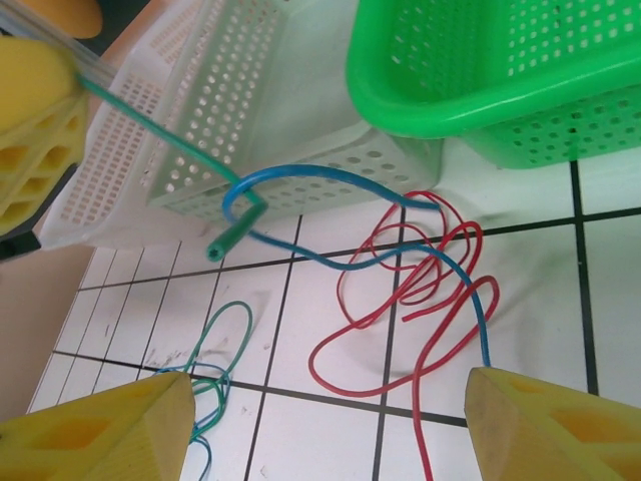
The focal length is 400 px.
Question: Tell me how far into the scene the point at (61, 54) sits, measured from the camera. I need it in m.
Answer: 0.107 meters

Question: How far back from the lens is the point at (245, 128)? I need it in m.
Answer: 0.441 meters

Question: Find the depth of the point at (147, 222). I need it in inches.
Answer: 14.9 inches

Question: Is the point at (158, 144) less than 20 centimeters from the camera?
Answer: nope

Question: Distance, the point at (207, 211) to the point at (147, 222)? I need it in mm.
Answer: 77 millimeters

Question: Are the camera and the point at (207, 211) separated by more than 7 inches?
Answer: yep

